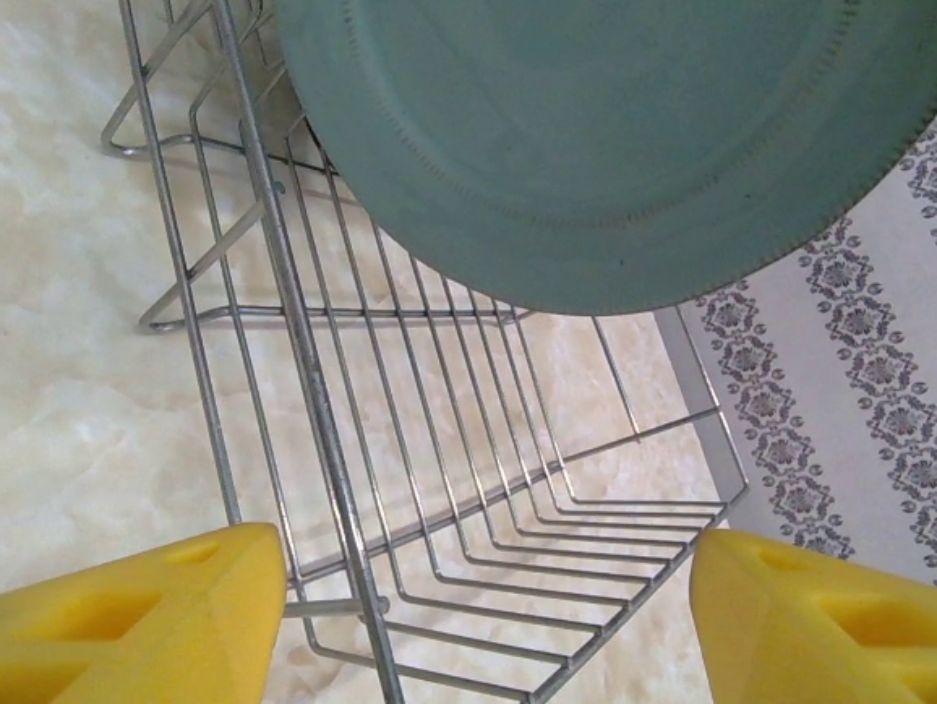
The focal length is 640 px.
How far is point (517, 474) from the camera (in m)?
0.43
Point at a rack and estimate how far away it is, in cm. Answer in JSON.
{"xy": [381, 429], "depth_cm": 34.1}
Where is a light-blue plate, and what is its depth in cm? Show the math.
Pixel: (594, 120)
Endpoints: (312, 122), (924, 122)
Size in pixels = 924 - 312 = 612 px
Physical size ≈ 20.2 cm
Distance = focal length · physical size / size in pixels = 640 · 20.2 / 612 = 21.1 cm
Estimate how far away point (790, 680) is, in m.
0.07
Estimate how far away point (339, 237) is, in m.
0.37
